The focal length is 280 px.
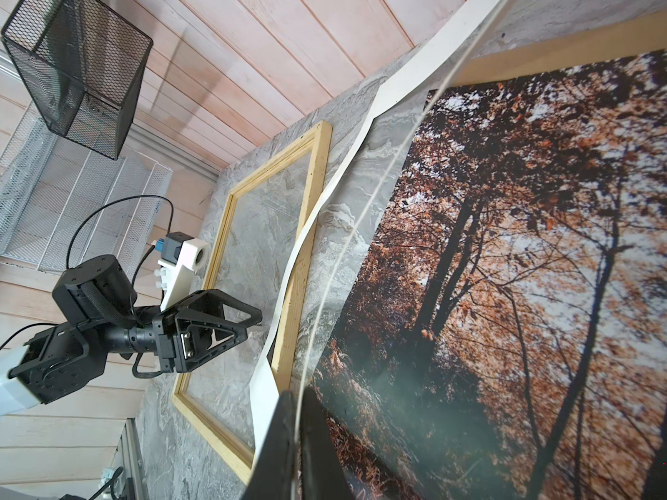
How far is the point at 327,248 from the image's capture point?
13.53 inches

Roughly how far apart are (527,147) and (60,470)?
112.4 cm

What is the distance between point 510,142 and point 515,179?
0.029m

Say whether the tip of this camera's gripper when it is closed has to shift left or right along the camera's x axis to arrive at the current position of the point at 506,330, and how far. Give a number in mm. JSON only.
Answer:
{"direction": "right", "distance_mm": 119}

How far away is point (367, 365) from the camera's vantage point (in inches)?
9.74

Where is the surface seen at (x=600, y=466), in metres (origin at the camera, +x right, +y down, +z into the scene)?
(0.121, 0.093, 0.148)

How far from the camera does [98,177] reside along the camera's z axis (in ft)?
1.948

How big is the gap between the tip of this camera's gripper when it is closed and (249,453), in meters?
0.299

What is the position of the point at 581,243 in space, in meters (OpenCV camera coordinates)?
(0.138, -0.003, 0.178)

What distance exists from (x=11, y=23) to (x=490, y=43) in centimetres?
52.2

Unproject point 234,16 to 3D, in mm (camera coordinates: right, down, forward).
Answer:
(-139, -306, 368)

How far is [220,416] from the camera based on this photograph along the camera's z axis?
0.393 meters

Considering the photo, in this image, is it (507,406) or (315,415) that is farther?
(507,406)

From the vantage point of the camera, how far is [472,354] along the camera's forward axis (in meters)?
0.197

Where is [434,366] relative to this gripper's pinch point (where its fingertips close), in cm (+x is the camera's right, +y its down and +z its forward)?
(8.4, 2.8, 11.7)

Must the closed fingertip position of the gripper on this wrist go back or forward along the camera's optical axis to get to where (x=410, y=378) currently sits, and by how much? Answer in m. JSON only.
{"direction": "forward", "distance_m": 0.125}

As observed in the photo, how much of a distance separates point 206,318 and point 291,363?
108mm

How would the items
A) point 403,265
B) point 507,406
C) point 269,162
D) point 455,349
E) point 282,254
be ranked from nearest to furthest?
point 507,406 → point 455,349 → point 403,265 → point 282,254 → point 269,162

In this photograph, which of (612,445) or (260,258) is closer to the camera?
(612,445)

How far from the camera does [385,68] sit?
1.235 feet

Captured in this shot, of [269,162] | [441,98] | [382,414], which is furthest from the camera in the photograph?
[269,162]

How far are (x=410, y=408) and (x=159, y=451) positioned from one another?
0.561 metres

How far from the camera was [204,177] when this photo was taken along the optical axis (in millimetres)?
841

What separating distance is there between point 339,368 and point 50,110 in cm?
64.9

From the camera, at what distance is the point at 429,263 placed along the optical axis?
0.238 metres

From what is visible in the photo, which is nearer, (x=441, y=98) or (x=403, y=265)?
(x=403, y=265)

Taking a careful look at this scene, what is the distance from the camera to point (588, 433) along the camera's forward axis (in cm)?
15.4
